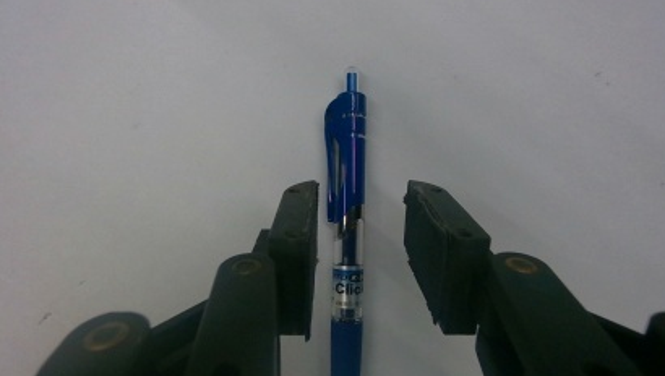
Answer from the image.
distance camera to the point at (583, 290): 0.137 m
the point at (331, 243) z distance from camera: 0.139 m
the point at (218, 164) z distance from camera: 0.141 m
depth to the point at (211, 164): 0.141 m
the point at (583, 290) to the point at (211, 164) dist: 0.155 m
